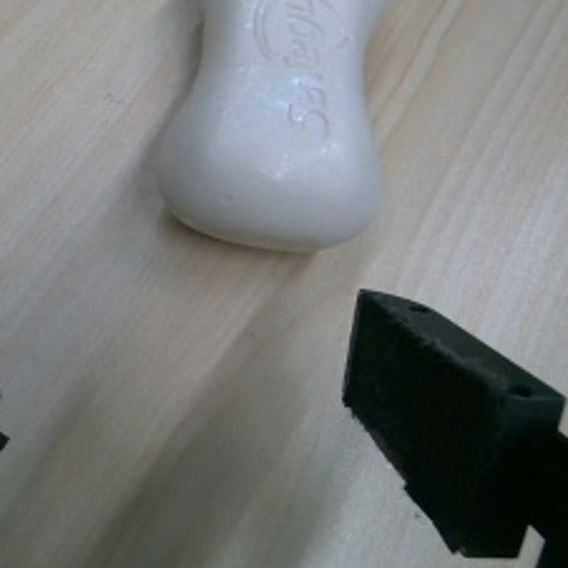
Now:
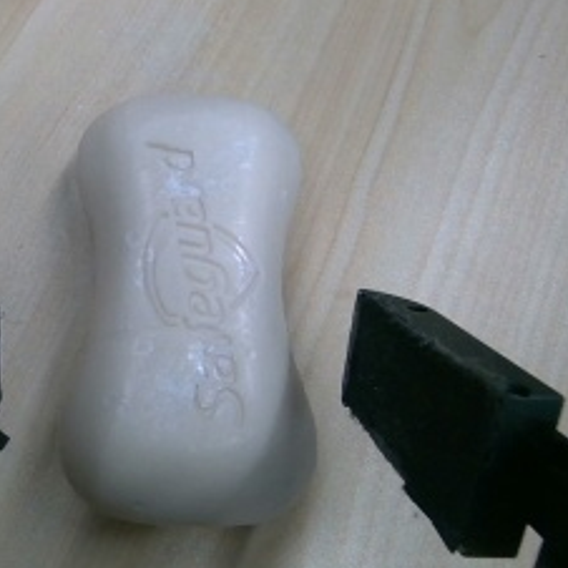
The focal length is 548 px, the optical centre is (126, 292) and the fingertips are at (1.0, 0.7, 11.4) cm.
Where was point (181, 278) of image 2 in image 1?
[285, 30]
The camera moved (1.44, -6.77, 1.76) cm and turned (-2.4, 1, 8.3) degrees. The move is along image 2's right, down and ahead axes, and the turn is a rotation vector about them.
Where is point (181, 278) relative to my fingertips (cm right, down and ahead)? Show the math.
In image 1: (285, 30)
Lens distortion: small
With the camera's turn undone = (285, 30) rotated by (2.4, -1, -8.3) degrees = (236, -18)
Disparity in y = -18 - 278 = -296 px
Pixels from centre = -18 - 292 = -310 px
Depth = (focal length × move down - pixels from centre × move ahead) / disparity = (548 × (-6.77) - (-310) × 1.76) / (-296) = (-3709.96 - (-545.6)) / (-296) = -3164.36 / (-296) = 10.7 cm
Right of the camera = (x - centre x) × depth / focal length = (181 - 126) × 10.7 / 548 = 1.1 cm
Down from the camera = (y - centre y) × depth / focal length = (278 - 292) × 10.7 / 548 = -0.3 cm
From the fingertips = (right, down, depth) - fingertips = (1.1, -0.3, 10.7) - (1.0, 0.7, 11.4) = (0.1, -1.0, -0.7) cm
If I closed now, would that point be between the fingertips? maybe
